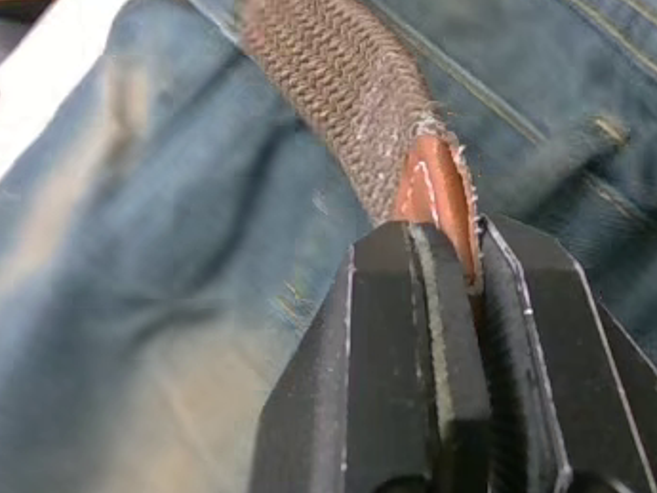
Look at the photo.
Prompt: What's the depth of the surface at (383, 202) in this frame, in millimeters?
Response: about 131 millimeters

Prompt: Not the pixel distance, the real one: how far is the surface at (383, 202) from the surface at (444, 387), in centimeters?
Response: about 7.1 centimeters

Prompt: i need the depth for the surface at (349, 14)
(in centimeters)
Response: about 17.4 centimeters

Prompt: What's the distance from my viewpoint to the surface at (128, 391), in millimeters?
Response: about 266 millimeters

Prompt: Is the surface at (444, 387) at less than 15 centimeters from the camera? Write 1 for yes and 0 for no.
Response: 1

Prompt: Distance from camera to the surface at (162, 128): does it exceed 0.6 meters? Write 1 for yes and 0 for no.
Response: 0

